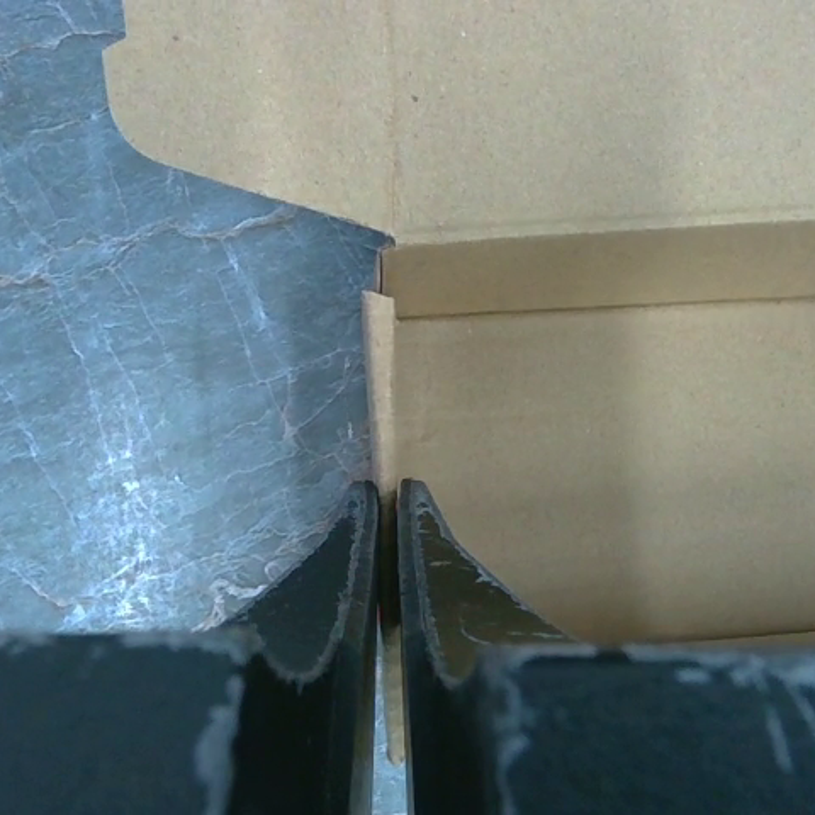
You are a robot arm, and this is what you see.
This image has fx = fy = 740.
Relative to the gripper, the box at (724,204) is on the right.
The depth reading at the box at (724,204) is 13.7 centimeters.
